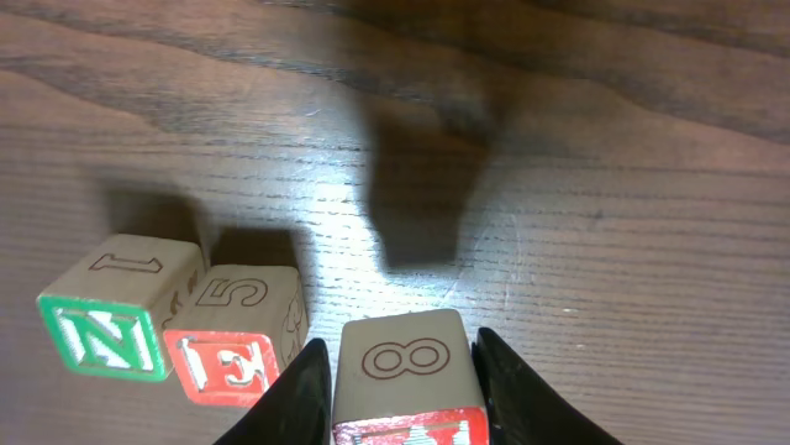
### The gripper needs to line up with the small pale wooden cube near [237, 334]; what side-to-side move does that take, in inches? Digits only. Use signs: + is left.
1.6

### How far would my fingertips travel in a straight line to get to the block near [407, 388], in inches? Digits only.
0.6

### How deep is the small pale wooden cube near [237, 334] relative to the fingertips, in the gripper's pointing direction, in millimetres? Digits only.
13

